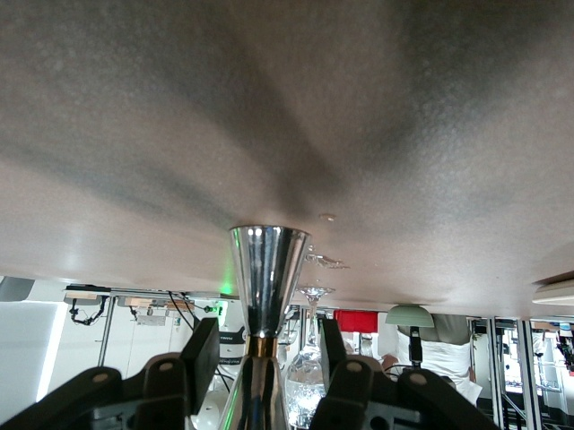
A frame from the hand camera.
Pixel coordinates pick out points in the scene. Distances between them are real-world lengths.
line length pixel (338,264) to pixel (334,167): 7.0 inches
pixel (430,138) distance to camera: 2.9 inches
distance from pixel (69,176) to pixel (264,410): 4.4 inches
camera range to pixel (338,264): 10.3 inches
